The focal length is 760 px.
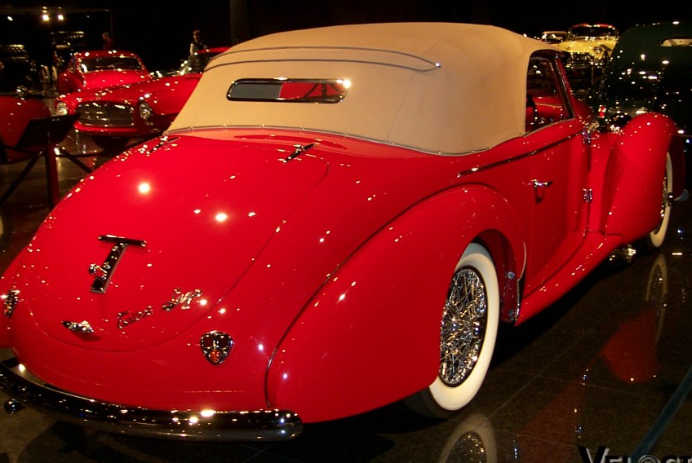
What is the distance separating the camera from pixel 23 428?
3253 millimetres

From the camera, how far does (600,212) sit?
14.7 feet

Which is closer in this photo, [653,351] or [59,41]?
[653,351]

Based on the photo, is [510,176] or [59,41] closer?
[510,176]

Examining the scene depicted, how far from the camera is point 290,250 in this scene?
8.81ft

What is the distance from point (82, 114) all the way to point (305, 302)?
8.44m

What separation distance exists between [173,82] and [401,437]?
793 cm

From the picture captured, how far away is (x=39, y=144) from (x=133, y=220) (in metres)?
3.60

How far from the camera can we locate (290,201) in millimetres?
2860

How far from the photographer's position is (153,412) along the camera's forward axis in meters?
2.49

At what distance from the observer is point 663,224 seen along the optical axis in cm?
571

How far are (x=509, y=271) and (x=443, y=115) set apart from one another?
2.54 feet

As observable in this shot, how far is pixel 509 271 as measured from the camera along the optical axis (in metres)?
3.49

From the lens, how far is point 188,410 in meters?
2.50

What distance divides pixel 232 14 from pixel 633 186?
12540mm

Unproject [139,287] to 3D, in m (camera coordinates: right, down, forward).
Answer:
(-0.74, 0.20, 2.71)

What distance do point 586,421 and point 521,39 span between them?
208 cm

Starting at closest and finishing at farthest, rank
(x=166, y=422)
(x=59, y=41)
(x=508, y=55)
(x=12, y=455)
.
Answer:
(x=166, y=422), (x=12, y=455), (x=508, y=55), (x=59, y=41)

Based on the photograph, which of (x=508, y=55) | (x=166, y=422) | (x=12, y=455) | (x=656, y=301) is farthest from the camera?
(x=656, y=301)

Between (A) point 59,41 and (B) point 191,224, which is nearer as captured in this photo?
(B) point 191,224

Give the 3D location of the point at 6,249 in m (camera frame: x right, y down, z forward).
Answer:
(-2.72, 0.14, 6.05)

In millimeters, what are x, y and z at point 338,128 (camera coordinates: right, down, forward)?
(-35, -467, 3434)

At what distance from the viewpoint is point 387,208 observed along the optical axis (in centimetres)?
290
